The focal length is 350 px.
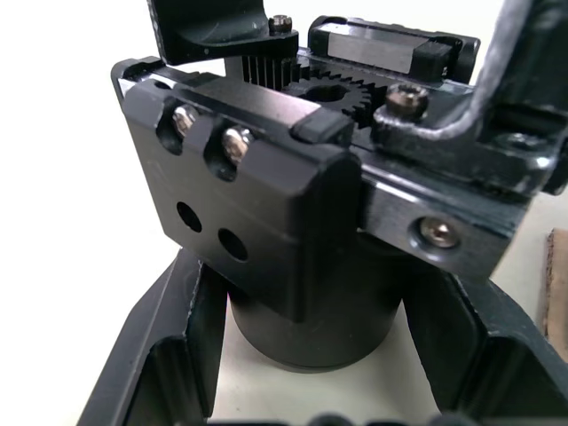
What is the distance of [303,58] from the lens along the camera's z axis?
0.070 meters

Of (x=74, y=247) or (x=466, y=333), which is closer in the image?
(x=466, y=333)

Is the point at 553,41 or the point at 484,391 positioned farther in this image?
the point at 484,391

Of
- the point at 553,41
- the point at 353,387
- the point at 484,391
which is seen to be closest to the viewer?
the point at 553,41

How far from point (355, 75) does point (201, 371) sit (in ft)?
0.206

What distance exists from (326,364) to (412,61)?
6.6cm

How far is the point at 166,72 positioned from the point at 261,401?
78 mm

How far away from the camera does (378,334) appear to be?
0.083 metres

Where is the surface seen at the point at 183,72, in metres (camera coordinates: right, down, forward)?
(-0.018, -0.025, 0.062)

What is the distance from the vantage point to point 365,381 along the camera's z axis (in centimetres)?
8.6

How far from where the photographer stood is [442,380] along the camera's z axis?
0.068m

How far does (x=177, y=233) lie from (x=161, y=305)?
0.53 inches

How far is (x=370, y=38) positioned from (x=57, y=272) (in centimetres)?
11.1

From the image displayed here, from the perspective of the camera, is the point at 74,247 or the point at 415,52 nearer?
the point at 415,52

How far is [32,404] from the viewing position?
83 mm

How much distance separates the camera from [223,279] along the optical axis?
0.076m

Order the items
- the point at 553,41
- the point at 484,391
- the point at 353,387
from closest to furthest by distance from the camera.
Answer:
the point at 553,41 → the point at 484,391 → the point at 353,387

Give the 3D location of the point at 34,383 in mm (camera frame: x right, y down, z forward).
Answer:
(-64, 45, 86)

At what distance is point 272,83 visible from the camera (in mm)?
73

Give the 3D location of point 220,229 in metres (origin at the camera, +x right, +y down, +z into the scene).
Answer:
(-0.010, 0.003, 0.056)

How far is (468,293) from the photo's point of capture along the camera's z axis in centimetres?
6.4

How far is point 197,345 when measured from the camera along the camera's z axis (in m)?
0.062

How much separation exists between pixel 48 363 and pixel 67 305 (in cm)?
1.6
